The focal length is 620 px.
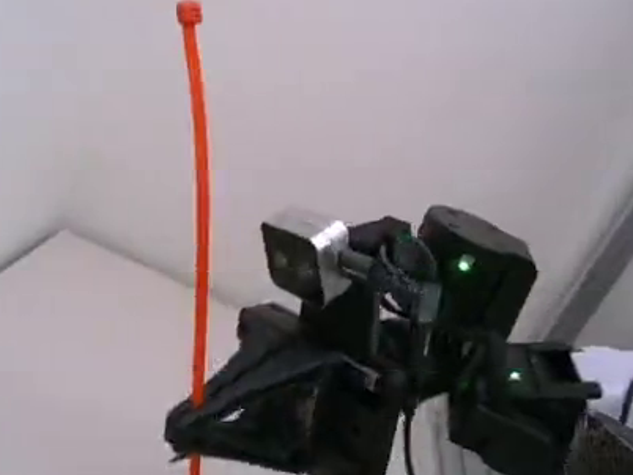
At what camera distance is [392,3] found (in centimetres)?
83.5

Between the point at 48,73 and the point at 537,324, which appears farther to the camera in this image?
the point at 537,324

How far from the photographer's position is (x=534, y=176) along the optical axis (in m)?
0.90

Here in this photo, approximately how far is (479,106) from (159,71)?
466mm

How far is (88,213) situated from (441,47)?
61.2 centimetres

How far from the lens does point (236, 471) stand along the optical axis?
0.71m

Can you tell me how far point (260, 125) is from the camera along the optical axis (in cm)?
91.5

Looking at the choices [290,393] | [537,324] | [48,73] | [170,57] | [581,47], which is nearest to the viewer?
[290,393]

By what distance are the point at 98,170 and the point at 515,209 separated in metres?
0.65

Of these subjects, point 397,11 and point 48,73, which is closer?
point 48,73

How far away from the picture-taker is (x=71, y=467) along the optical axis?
0.61m

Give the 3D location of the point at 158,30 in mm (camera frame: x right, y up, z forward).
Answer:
(-233, 305, 882)

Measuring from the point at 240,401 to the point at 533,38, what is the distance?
720mm

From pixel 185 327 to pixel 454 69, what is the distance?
0.53m

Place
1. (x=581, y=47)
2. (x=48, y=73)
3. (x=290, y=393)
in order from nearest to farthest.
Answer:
(x=290, y=393)
(x=48, y=73)
(x=581, y=47)

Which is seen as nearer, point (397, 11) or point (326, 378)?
point (326, 378)

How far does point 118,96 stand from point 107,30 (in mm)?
99

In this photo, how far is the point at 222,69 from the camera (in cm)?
89.2

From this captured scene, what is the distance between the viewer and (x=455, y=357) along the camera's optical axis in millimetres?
370

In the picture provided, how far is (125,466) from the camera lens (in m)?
0.64

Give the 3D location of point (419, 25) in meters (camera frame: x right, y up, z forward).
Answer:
(0.139, 0.288, 0.841)

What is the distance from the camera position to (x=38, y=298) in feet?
2.71

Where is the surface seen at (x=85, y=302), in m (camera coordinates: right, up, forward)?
(-0.331, -0.094, 0.859)
